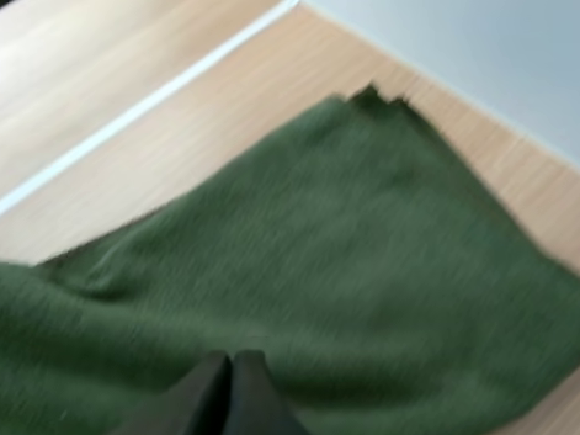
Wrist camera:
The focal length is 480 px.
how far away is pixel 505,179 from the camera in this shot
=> It's roughly 28.1 cm from the lens.
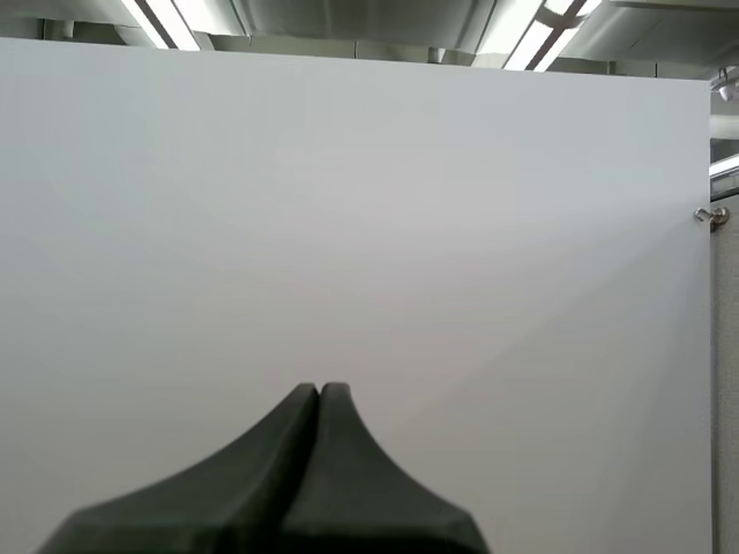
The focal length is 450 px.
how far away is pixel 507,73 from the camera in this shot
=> It's roughly 50.6 cm from the lens.
